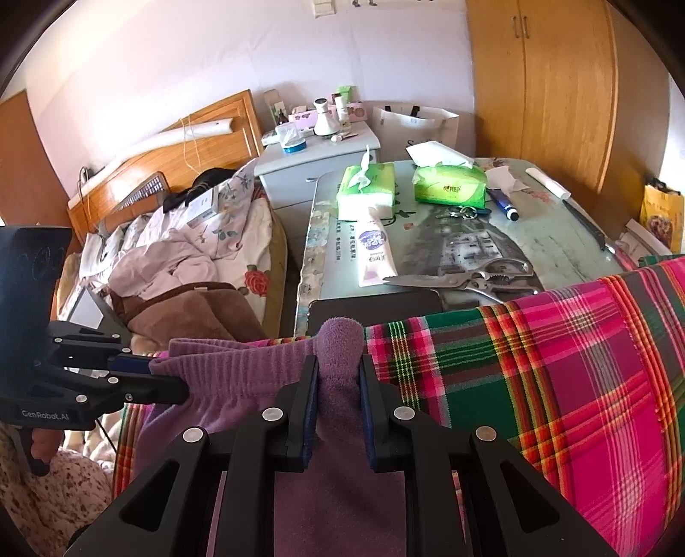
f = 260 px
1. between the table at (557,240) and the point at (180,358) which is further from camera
the table at (557,240)
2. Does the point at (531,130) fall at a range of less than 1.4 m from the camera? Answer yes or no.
yes
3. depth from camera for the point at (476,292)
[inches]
12.1 in
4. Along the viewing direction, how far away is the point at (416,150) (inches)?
16.1 in
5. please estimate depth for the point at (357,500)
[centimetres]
9.2 cm
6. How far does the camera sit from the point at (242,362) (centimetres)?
13.7 cm
